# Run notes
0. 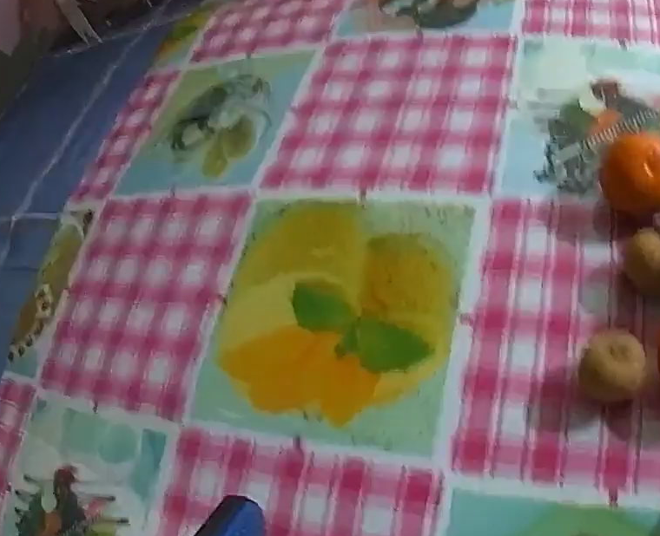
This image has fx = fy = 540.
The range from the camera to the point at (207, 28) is 16 inches.
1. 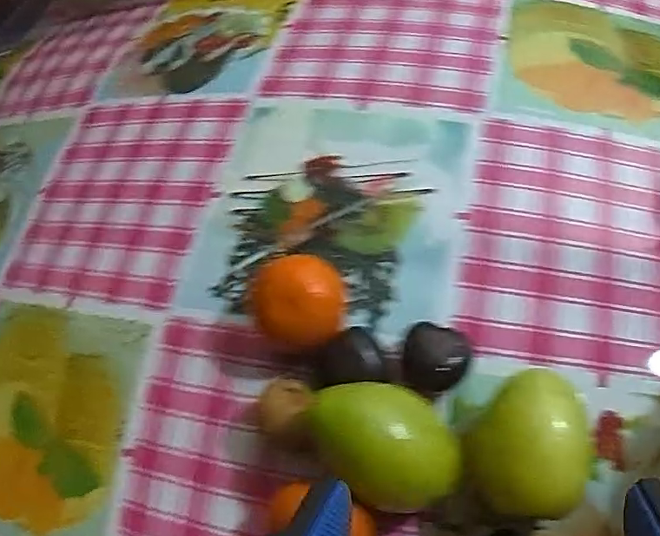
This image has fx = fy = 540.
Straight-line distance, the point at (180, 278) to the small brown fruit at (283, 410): 4 inches.
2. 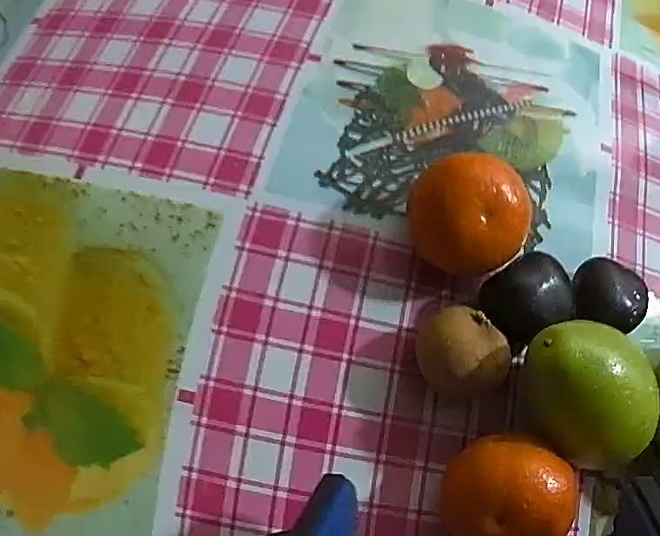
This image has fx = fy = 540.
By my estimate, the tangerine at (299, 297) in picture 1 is 7 inches from the camera.
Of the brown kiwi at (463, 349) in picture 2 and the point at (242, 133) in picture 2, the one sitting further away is the point at (242, 133) in picture 2.
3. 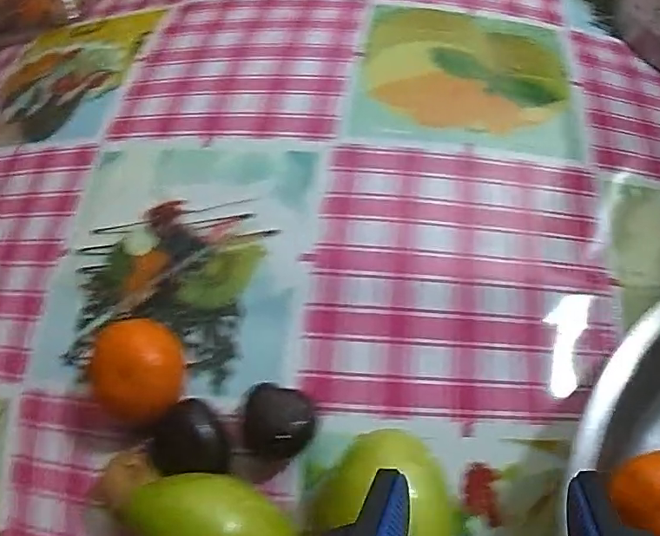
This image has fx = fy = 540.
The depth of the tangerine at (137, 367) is 6 inches.
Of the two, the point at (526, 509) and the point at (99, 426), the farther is the point at (99, 426).
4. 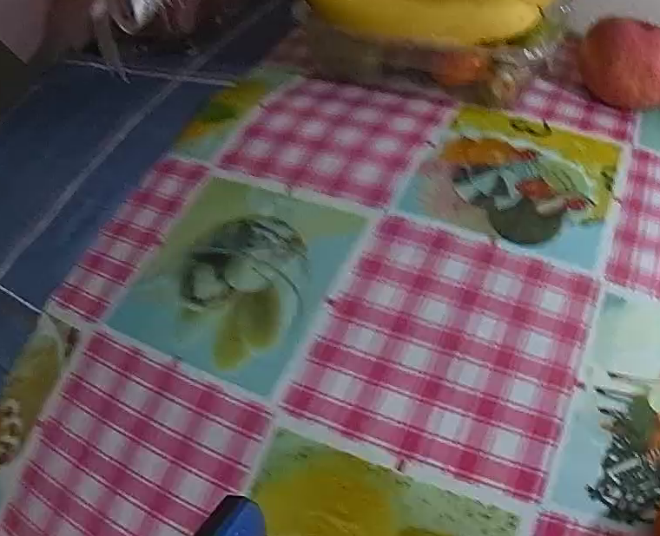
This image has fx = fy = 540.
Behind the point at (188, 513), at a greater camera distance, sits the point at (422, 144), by 4 inches.
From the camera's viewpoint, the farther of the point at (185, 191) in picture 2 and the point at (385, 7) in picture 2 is the point at (385, 7) in picture 2.
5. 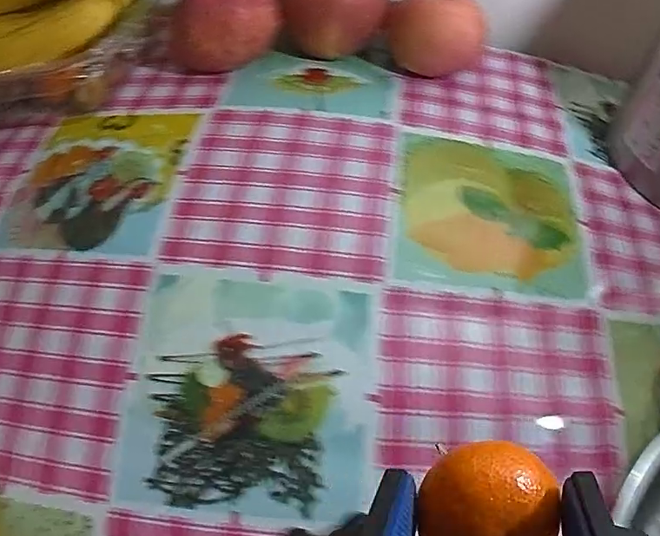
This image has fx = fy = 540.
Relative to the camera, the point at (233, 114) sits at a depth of 13 inches.
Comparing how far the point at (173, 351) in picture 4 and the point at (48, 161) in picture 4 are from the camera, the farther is the point at (48, 161) in picture 4.
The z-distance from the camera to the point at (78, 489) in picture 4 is 9 inches.
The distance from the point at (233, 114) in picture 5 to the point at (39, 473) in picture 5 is 9 inches.
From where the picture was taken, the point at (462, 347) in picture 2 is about 5 inches away.
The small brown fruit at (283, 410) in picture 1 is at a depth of 7 inches.
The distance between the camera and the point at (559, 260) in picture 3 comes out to 8 inches.
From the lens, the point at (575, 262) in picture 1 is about 8 inches away.
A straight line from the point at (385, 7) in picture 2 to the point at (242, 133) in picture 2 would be 3 inches long.
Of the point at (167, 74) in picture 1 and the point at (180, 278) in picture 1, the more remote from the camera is the point at (167, 74) in picture 1.
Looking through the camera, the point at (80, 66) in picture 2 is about 7 inches away.
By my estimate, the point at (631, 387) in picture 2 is 4 inches from the camera.
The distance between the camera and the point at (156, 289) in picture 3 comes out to 8 inches.
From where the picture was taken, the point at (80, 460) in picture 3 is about 7 inches away.
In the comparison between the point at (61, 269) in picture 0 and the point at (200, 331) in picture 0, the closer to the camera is the point at (200, 331) in picture 0.
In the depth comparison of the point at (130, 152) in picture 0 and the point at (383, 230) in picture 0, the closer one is the point at (383, 230) in picture 0.
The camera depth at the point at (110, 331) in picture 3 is 7 inches.
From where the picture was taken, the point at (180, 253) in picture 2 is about 6 inches away.
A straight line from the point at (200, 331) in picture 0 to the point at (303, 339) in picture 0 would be 2 inches long.
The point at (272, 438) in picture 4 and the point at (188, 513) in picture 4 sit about 2 inches from each other.
